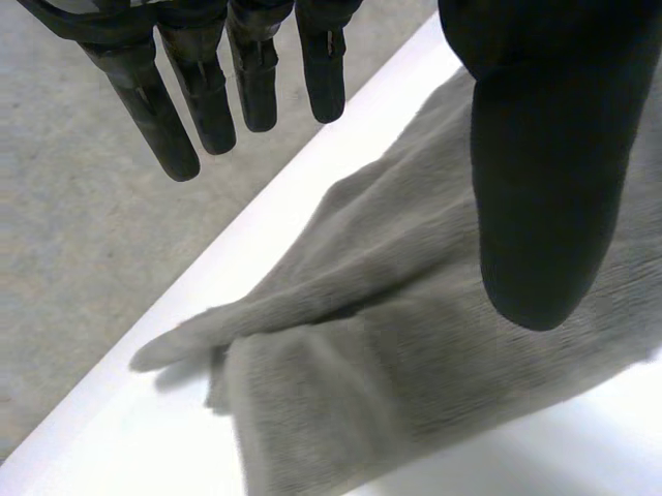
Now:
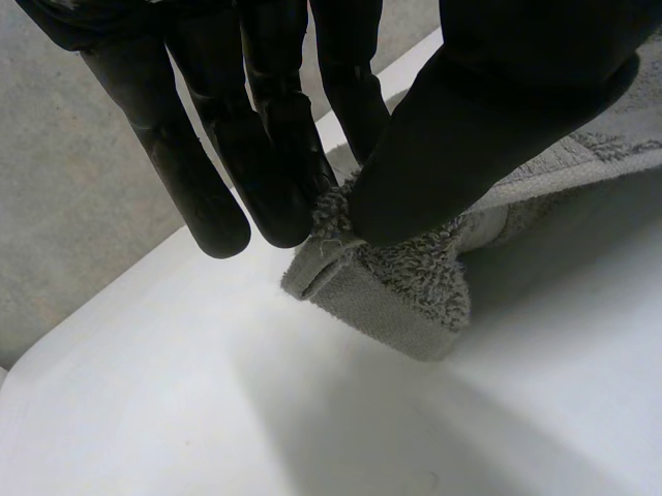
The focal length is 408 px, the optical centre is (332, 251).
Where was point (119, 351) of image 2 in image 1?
[77, 481]
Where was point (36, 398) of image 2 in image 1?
out of view
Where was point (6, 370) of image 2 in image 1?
out of view
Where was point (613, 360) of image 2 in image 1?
out of view
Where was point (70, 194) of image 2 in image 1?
[21, 310]
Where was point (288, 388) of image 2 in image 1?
out of view
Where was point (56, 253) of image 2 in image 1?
[14, 369]
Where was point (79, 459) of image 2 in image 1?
out of view
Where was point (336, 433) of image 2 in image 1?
out of view
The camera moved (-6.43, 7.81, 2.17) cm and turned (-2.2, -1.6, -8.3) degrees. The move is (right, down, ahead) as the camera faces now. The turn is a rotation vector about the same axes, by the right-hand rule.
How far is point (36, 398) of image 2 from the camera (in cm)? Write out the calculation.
Same point in image 1: out of view, so can't triangulate
Depth by eye ≈ 42.0 cm
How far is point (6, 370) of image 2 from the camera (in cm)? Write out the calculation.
Same point in image 1: out of view, so can't triangulate
Depth by eye ≈ 56.7 cm
